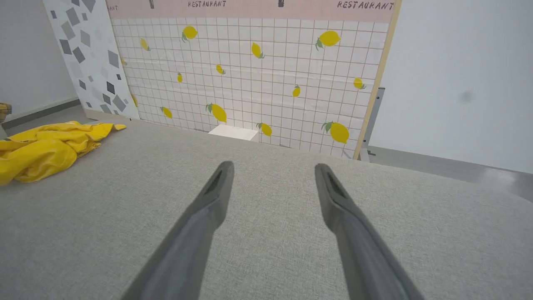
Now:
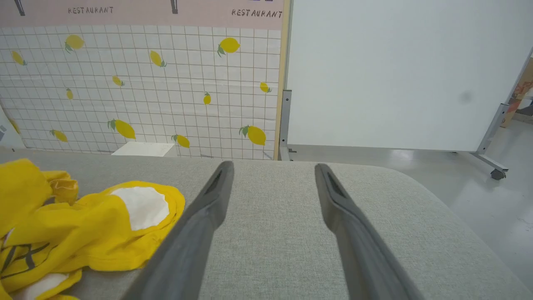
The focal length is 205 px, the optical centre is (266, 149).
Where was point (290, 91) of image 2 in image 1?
[382, 89]
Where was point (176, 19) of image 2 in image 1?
[281, 12]
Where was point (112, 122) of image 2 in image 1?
[210, 106]
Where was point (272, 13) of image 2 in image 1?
[382, 5]
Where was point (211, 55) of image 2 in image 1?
[308, 48]
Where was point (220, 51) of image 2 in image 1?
[318, 44]
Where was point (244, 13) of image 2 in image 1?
[350, 5]
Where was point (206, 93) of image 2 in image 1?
[297, 86]
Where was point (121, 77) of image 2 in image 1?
[223, 66]
